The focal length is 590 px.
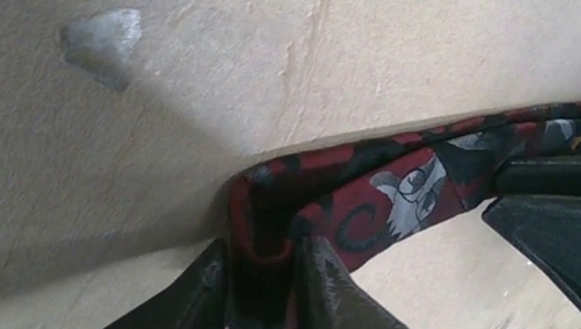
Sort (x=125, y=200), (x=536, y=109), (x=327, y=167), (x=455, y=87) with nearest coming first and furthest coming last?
(x=125, y=200)
(x=327, y=167)
(x=455, y=87)
(x=536, y=109)

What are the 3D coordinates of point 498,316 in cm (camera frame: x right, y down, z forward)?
(11.2, 8.1, 31.1)

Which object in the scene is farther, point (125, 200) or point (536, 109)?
point (536, 109)

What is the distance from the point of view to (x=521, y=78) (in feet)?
0.677

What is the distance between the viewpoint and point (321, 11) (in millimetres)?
141

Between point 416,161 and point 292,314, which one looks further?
point 416,161

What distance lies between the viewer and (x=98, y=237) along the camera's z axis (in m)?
0.138

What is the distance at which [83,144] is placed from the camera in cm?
12.3

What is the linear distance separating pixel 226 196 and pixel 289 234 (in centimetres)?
1.9

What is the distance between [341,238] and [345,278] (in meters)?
0.052

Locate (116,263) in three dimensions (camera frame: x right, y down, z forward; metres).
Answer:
(-0.043, 0.024, 0.144)

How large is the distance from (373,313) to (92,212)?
0.070 m

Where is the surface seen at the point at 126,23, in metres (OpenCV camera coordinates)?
(-0.032, -0.028, 0.115)

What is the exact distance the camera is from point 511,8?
18.2 cm

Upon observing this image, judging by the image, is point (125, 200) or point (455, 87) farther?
point (455, 87)

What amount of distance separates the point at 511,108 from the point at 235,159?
11.5 centimetres

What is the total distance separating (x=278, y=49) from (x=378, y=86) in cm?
3.9

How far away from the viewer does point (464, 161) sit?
19.3 centimetres

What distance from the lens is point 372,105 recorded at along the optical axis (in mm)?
168

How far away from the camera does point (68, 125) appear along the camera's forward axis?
119mm

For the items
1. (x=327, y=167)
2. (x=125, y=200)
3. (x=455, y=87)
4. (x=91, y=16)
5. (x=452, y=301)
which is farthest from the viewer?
(x=452, y=301)

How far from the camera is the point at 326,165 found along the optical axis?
0.162 metres

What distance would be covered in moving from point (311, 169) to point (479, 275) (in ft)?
0.480
